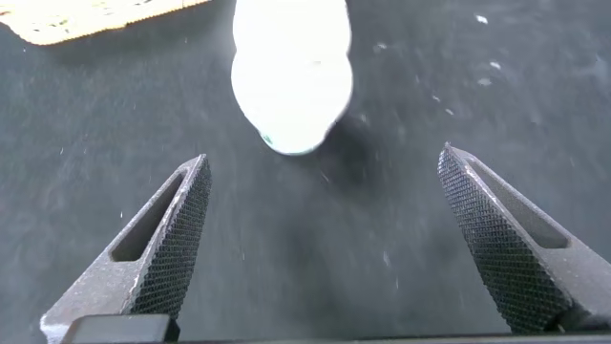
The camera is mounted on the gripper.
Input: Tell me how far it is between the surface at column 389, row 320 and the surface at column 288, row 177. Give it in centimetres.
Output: 12.2 cm
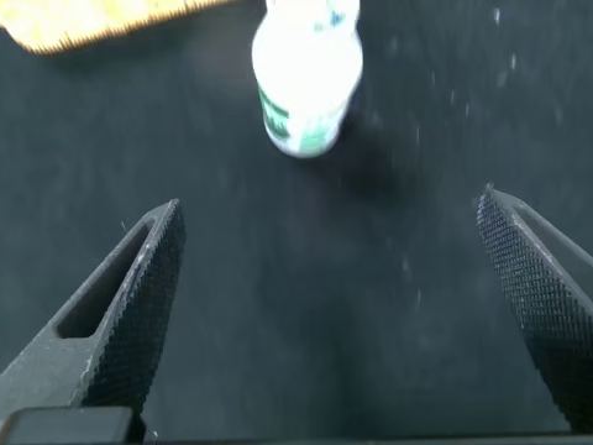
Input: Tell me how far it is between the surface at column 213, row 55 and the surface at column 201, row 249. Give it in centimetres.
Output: 13.8 cm
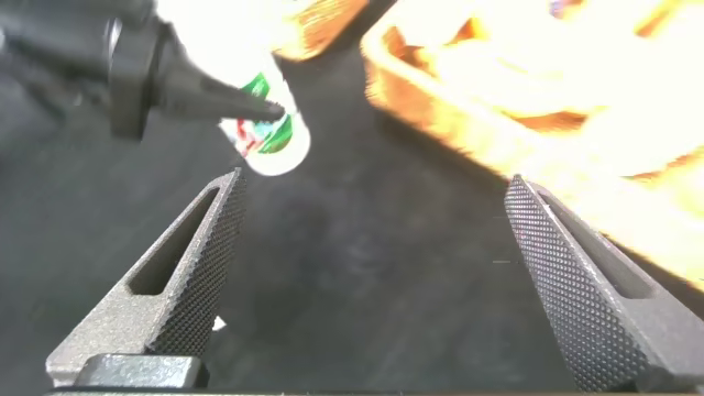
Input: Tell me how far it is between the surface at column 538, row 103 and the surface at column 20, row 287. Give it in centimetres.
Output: 51.7 cm
